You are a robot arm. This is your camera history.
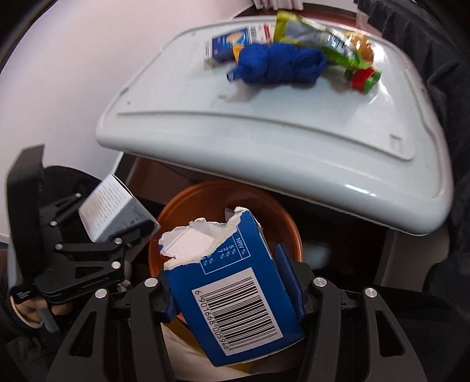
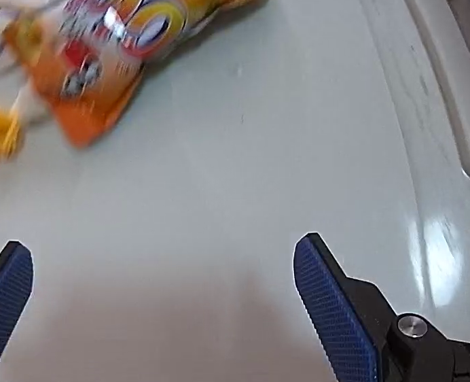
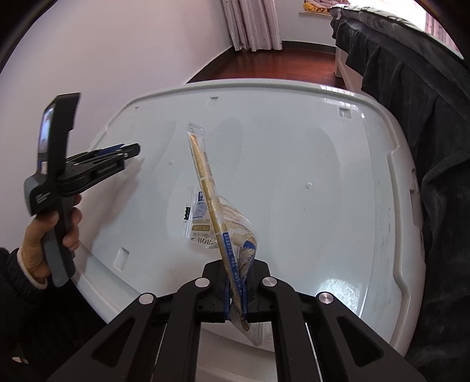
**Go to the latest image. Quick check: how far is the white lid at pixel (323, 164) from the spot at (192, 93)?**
11.9 inches

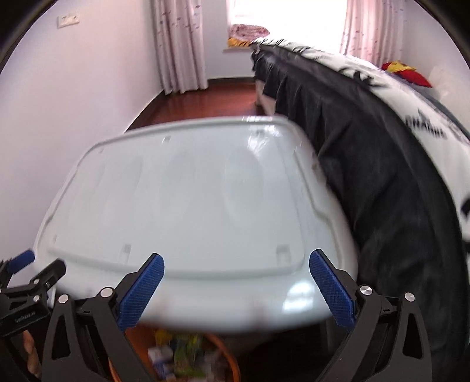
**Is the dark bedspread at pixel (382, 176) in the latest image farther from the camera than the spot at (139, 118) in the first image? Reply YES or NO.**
NO

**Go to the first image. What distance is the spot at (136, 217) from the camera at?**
6.1 inches

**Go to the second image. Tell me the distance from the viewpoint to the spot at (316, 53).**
8.3 inches

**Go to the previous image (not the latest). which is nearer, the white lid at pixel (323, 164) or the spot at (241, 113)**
The white lid at pixel (323, 164)

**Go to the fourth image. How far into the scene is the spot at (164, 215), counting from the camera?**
10.6 inches

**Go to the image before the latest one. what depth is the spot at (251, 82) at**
11.2 inches

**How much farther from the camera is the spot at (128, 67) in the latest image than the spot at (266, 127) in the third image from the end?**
26.0 inches

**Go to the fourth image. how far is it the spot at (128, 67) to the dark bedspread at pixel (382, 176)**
61.0 inches

